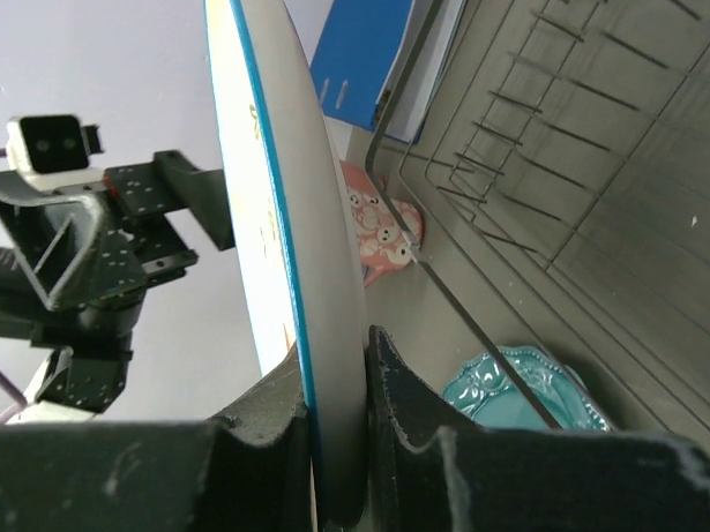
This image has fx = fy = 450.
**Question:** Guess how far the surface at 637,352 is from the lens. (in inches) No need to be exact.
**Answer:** 12

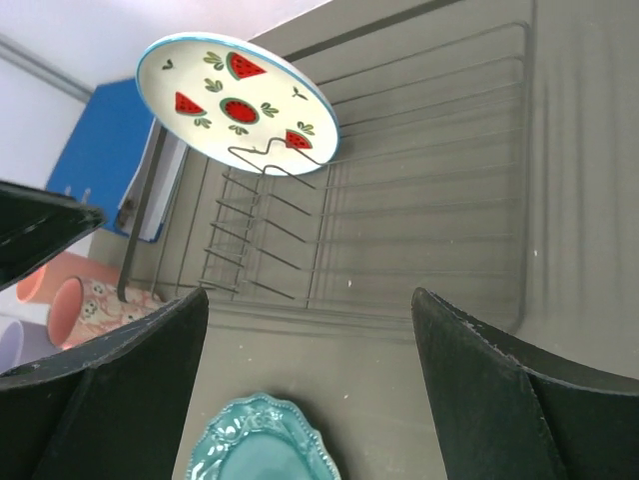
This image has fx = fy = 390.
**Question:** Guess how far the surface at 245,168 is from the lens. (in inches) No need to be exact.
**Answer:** 19

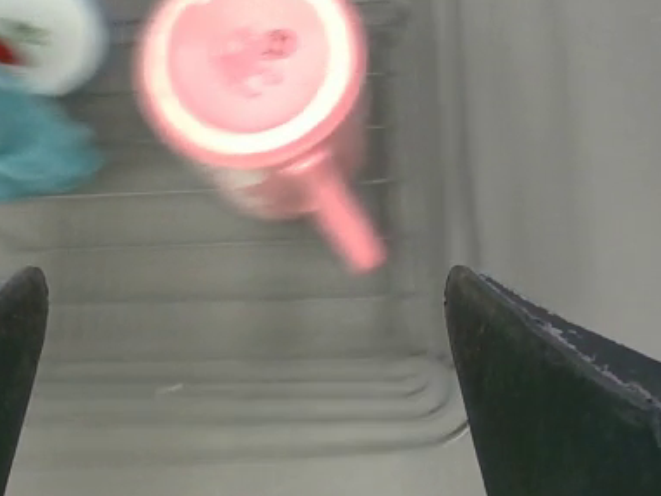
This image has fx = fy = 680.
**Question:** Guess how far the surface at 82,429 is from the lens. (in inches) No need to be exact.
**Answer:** 14

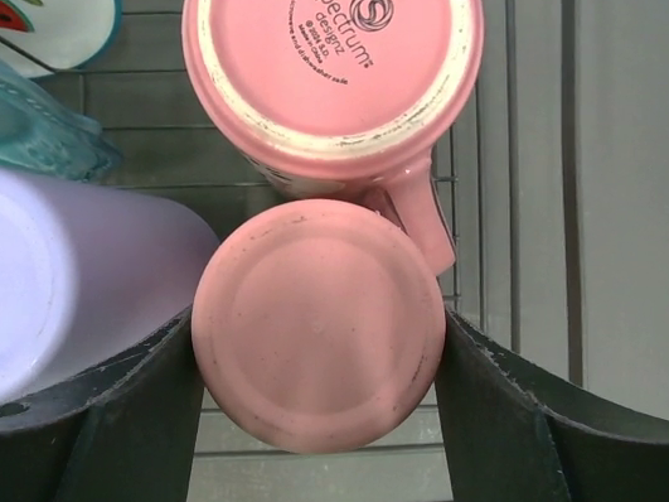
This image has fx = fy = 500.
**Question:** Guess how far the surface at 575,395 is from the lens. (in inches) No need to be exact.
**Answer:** 3

